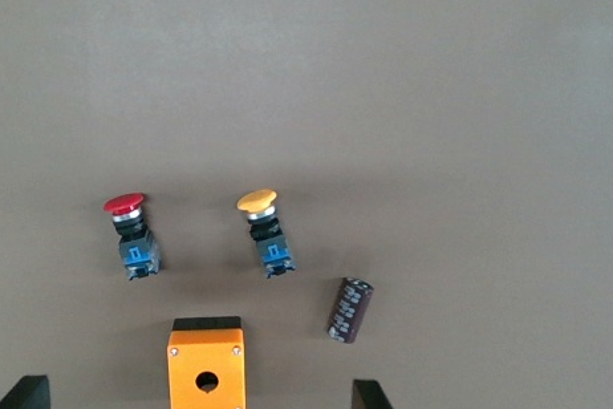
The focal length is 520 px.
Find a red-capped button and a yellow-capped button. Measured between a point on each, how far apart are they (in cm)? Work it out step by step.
Red-capped button: pixel (120, 206), depth ≈ 48.1 cm
Yellow-capped button: pixel (260, 199), depth ≈ 48.5 cm
Gap in the image plane ≈ 13.2 cm
Depth gap = 48.5 - 48.1 = 0.4 cm
Distance = sqrt(gap in the image plane^2 + depth gap^2) = sqrt(13.2^2 + 0.4^2) = 13.2 cm
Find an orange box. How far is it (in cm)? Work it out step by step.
Pixel: (204, 352)
Edge pixels: (168, 370), (242, 366)
Apparent span = sqrt((242 - 168)^2 + (370 - 366)^2) = 74 px
Physical span ≈ 7.0 cm
Depth = focal length * physical span / apparent span = 520 * 7.0 / 74 = 49.2 cm
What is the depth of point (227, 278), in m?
0.54
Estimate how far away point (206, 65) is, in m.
0.49
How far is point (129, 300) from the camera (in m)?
0.54
